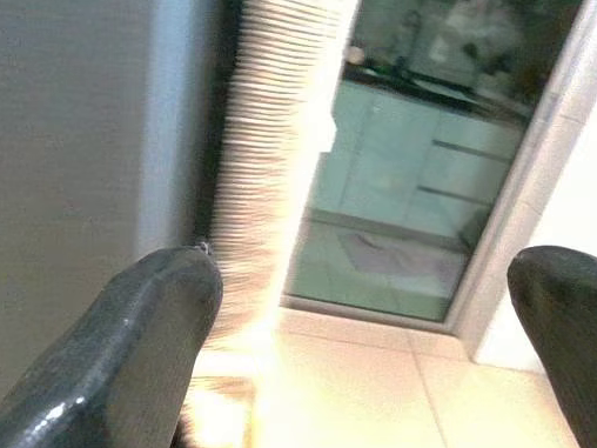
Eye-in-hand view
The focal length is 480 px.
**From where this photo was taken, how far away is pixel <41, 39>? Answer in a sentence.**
It's about 98mm away.

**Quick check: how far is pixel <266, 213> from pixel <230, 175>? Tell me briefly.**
roughly 12mm

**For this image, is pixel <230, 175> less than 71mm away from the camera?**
no

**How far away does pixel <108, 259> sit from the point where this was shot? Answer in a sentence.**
That's 117mm.

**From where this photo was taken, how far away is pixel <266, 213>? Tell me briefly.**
Estimated at 115mm.

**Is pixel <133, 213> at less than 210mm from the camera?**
yes

